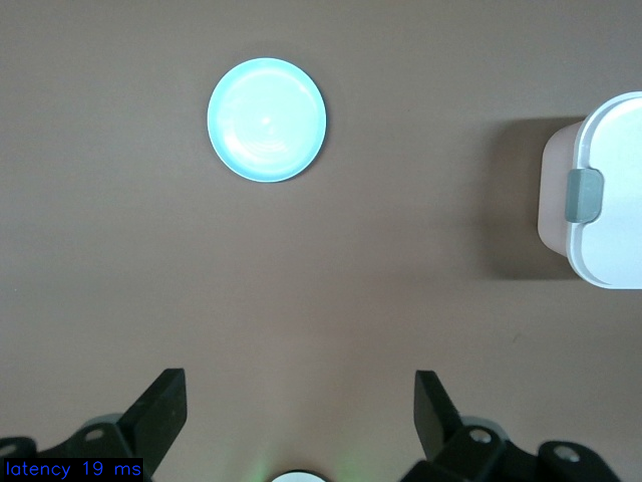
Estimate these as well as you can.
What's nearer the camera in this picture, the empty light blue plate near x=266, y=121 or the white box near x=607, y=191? the white box
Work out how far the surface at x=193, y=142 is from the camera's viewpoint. 62.7 centimeters
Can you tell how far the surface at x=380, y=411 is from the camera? 69.6 centimeters
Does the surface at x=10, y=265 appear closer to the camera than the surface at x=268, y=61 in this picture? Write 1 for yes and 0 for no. 0
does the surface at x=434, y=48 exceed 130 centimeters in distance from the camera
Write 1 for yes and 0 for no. 0
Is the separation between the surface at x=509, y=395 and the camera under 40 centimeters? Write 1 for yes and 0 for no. 0
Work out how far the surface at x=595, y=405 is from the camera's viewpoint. 67.6 centimeters
